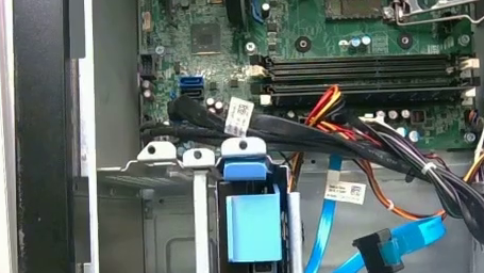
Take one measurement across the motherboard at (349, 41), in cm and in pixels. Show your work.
Actual span: about 24.4 cm
Endpoints: (139, 41), (472, 41)
Span in pixels = 472 - 139 = 333 px
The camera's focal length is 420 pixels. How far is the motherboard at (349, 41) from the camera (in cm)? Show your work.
Distance from the camera = focal length * actual span / span in pixels = 420 * 24.4 / 333 = 30.8 cm
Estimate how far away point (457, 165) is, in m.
0.312
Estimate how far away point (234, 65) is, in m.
0.308
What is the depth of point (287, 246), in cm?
17.7
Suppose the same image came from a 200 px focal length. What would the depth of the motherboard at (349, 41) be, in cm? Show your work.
Distance from the camera = focal length * actual span / span in pixels = 200 * 24.4 / 333 = 14.7 cm
